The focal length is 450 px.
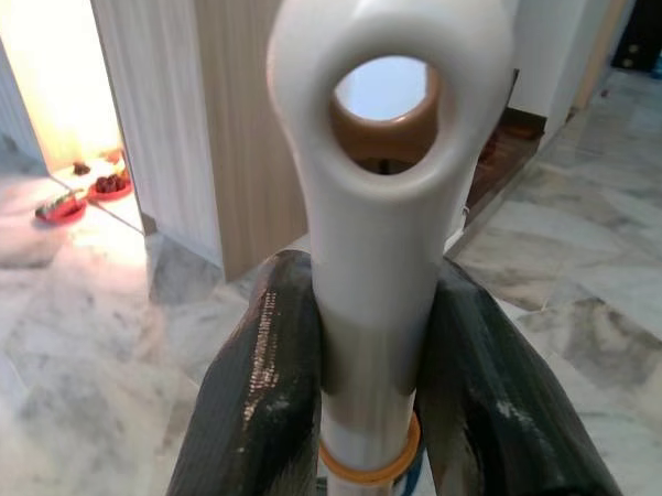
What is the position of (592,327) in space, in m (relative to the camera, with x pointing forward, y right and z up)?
(1.188, 0.694, -0.212)

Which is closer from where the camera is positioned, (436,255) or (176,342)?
(436,255)

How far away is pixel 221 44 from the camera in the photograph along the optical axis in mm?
936

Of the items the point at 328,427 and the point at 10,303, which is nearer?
the point at 328,427

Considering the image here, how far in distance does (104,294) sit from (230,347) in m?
1.292

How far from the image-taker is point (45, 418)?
0.913 metres

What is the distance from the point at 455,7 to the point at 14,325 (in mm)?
1338

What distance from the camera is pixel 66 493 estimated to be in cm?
81.1

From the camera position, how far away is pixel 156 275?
50.59 inches

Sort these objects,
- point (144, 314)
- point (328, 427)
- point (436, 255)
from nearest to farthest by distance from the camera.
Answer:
point (436, 255) < point (328, 427) < point (144, 314)

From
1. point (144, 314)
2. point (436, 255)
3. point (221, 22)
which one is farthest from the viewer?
point (144, 314)

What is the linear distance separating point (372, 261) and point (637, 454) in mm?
1102

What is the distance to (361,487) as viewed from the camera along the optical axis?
0.350 feet

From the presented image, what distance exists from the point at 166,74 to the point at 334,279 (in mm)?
1071

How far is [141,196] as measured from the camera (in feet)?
4.414

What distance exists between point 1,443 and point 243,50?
934mm

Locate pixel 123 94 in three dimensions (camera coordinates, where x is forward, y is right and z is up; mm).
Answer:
(1145, -530, 394)

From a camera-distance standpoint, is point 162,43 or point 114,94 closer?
point 162,43

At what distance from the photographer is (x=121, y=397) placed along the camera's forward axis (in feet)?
3.129

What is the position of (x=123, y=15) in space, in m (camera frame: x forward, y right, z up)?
(0.996, -0.462, 0.518)

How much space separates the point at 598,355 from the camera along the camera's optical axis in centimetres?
110.6

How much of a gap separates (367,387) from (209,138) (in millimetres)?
1005

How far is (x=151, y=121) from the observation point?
1.121 meters
